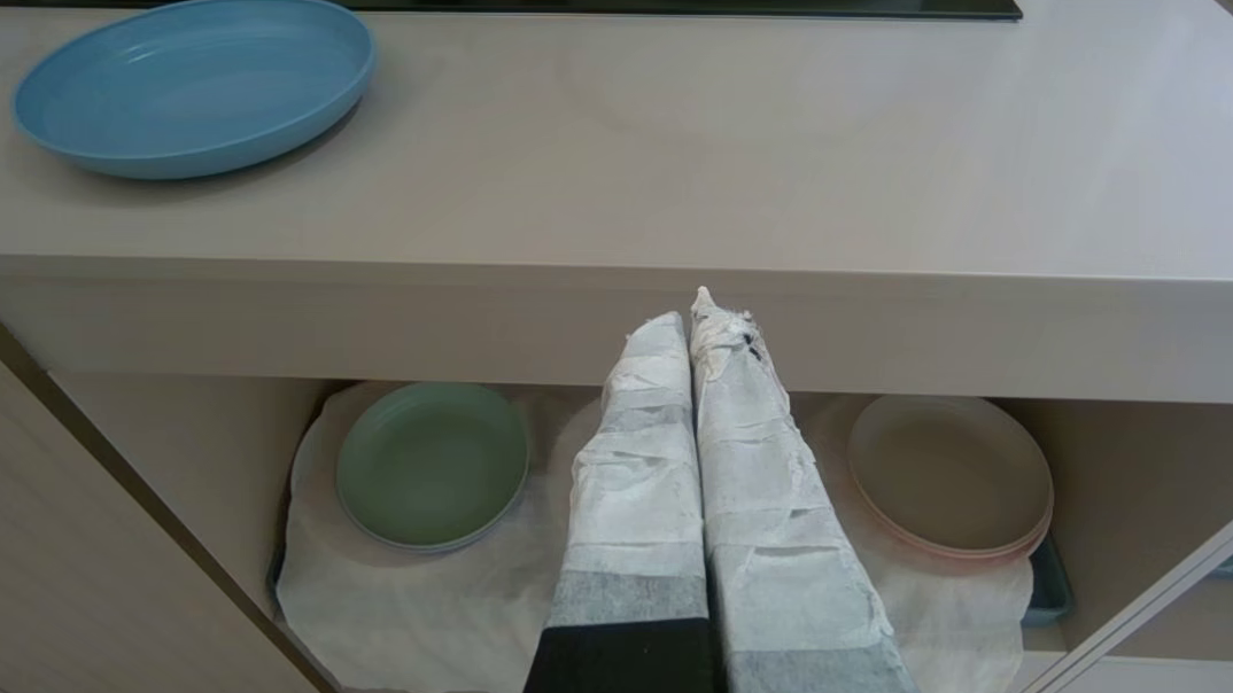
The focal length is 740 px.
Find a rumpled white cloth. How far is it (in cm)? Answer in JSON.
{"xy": [429, 620], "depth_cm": 70.2}
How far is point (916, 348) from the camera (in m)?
0.362
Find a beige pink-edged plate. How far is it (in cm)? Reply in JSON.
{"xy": [952, 475], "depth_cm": 72.2}
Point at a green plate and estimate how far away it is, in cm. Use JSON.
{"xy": [432, 462], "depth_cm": 76.0}
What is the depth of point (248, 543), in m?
0.669
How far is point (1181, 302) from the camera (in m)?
0.335
